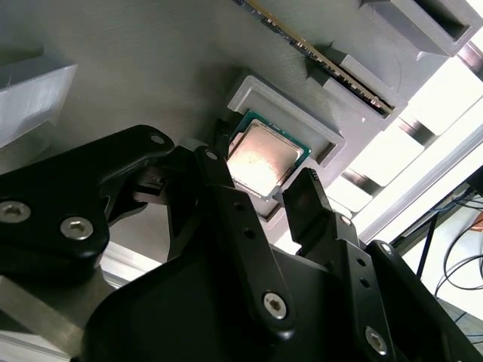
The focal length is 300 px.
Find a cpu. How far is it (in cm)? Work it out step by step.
Pixel: (266, 152)
Opposite edges: (230, 137), (289, 176)
Size in pixels = √((289 - 230)² + (176 - 137)²) = 71 px
True size ≈ 3.6 cm
Distance from the camera = focal length · true size / size in pixels = 300 · 3.6 / 71 = 15.2 cm
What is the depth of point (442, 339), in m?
0.08
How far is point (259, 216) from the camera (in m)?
0.17
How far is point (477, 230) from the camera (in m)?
1.11
